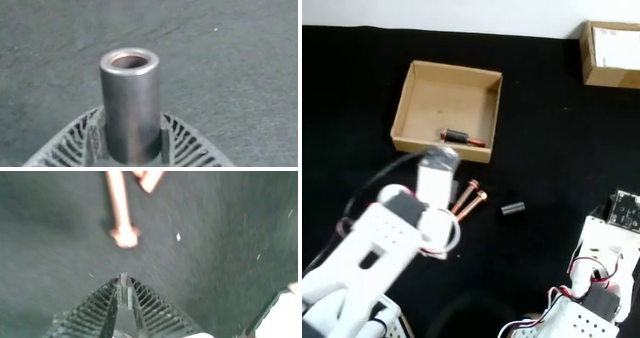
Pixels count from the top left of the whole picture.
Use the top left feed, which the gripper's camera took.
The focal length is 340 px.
Work out how long the sleeve at (129, 95) is. (Unit: mm) Return JSON. Answer: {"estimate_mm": 41}
Find the true width of the sleeve at (129, 95). (Unit: mm) Return JSON. Answer: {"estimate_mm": 19}
Report the depth value at the sleeve at (129, 95). (Unit: mm) Return JSON. Answer: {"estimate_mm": 109}
